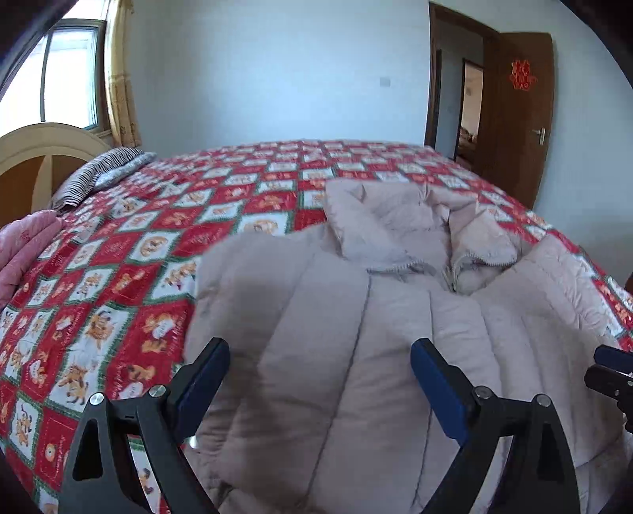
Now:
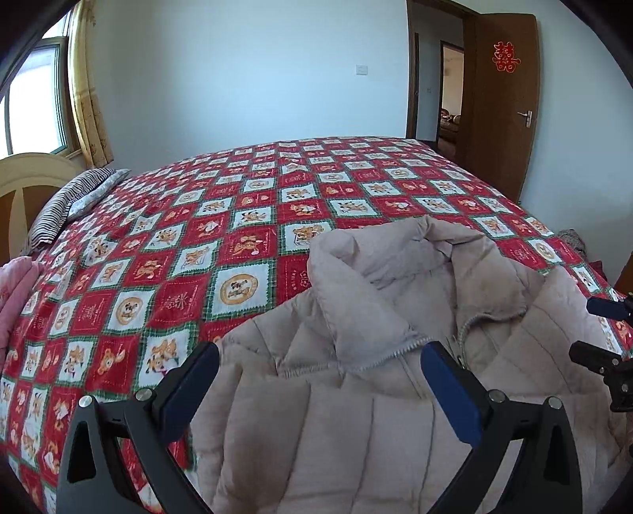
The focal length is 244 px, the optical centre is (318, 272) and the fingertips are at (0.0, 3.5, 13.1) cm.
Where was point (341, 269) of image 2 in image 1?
[351, 200]
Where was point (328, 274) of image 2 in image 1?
[340, 201]
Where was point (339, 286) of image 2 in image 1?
[348, 208]
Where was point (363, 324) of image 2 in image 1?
[367, 235]
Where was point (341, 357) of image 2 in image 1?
[346, 255]
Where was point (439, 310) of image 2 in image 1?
[435, 252]
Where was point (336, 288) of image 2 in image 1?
[345, 209]
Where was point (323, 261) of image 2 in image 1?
[335, 194]
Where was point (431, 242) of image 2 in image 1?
[430, 206]
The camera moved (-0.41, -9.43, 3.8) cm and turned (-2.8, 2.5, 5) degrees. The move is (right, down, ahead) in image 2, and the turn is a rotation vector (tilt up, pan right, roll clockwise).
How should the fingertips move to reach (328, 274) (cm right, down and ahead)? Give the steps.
Same point in image 1: (340, 201)
Lens distortion: small
Without the rotation = (340, 201) rotated by (2.8, -2.5, -5) degrees = (323, 187)
Parallax in y = 187 - 274 = -87 px
Pixels from centre = 187 - 272 = -85 px
Depth = (focal length * move down - pixels from centre * move ahead) / parallax = (244 * (-9.43) - (-85) * 3.8) / (-87) = (-2300.92 - (-323)) / (-87) = -1977.92 / (-87) = 22.7 cm
Right of the camera = (x - centre x) * depth / focal length = (328 - 318) * 22.7 / 244 = 0.9 cm
Down from the camera = (y - centre y) * depth / focal length = (274 - 272) * 22.7 / 244 = 0.2 cm
Offset = (right, down, depth) - fingertips = (0.9, 0.2, 22.7) - (0.0, 3.5, 13.1) = (0.9, -3.3, 9.6) cm
Is that point where the fingertips would close? no
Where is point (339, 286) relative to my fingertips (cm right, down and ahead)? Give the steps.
Same point in image 1: (348, 208)
Lens distortion: small
Without the rotation = (348, 208) rotated by (2.8, -2.5, -5) degrees = (331, 193)
Parallax in y = 193 - 286 = -93 px
Pixels from centre = 193 - 272 = -79 px
Depth = (focal length * move down - pixels from centre * move ahead) / parallax = (244 * (-9.43) - (-79) * 3.8) / (-93) = (-2300.92 - (-300.2)) / (-93) = -2000.72 / (-93) = 21.5 cm
Right of the camera = (x - centre x) * depth / focal length = (339 - 318) * 21.5 / 244 = 1.9 cm
Down from the camera = (y - centre y) * depth / focal length = (286 - 272) * 21.5 / 244 = 1.2 cm
Offset = (right, down, depth) - fingertips = (1.9, 1.2, 21.5) - (0.0, 3.5, 13.1) = (1.9, -2.3, 8.4) cm
Is that point where the fingertips would close? no
